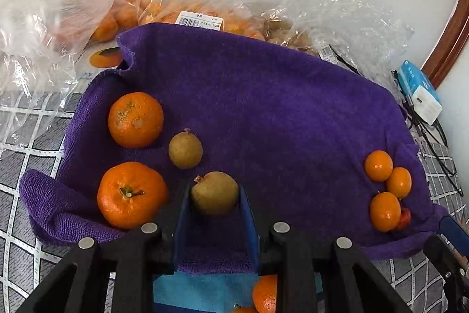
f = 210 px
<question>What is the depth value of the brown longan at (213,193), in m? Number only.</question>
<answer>0.105</answer>
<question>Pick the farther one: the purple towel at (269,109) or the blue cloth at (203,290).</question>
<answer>purple towel</answer>
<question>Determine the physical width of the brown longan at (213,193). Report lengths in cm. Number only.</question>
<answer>2.6</answer>
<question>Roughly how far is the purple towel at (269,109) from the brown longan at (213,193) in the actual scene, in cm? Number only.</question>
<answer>11.6</answer>
